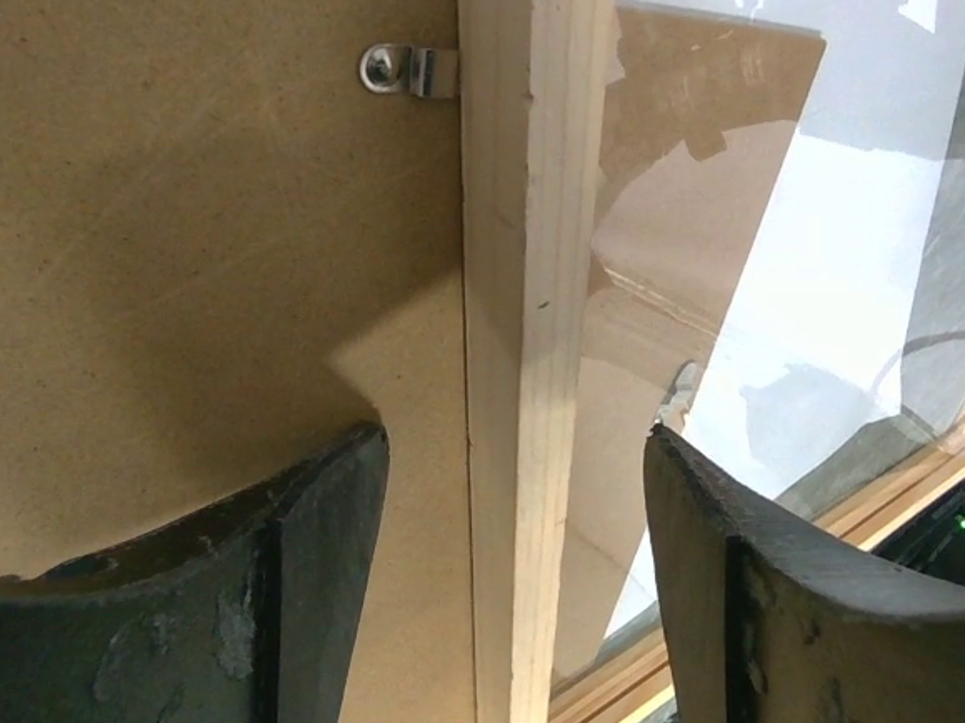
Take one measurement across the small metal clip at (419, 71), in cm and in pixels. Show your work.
Actual size ≈ 1.6 cm
Edges: (359, 65), (456, 76)
Apparent size = √((456 − 359)² + (76 − 65)²) = 98 px
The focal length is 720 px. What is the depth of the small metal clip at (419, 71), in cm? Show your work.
Distance from the camera = focal length × actual size ÷ apparent size = 720 × 1.6 ÷ 98 = 11.8 cm
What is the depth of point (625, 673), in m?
0.300
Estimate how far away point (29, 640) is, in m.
0.047
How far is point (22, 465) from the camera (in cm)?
11.4
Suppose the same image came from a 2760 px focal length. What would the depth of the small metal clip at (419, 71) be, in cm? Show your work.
Distance from the camera = focal length × actual size ÷ apparent size = 2760 × 1.6 ÷ 98 = 45.1 cm
